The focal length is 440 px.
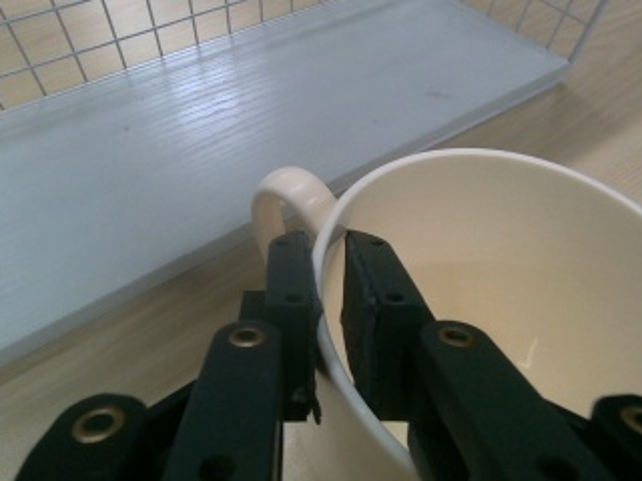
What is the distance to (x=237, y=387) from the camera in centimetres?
6.0

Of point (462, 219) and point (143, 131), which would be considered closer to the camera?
point (462, 219)

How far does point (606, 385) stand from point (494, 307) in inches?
1.88

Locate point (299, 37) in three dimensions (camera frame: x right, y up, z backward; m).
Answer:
(-0.015, 0.139, -0.296)

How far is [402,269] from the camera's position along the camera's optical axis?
0.091 metres

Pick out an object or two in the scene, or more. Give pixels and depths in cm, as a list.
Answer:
- mug [538, 301]: 17.4 cm

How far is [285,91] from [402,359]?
0.213 metres

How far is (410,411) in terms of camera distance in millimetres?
80

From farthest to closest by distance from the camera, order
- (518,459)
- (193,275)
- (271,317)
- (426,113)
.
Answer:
(426,113) > (193,275) > (271,317) > (518,459)

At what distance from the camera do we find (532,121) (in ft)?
0.914

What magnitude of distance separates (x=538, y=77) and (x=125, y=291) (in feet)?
0.878

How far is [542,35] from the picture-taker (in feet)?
1.118

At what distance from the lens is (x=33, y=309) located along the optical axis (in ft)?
0.547

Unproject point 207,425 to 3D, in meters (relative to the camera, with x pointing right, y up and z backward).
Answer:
(-0.014, -0.023, -0.053)

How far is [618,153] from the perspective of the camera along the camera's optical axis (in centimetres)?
26.5

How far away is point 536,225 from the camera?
164 mm

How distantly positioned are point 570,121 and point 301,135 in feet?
0.557

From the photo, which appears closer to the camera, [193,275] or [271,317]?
[271,317]
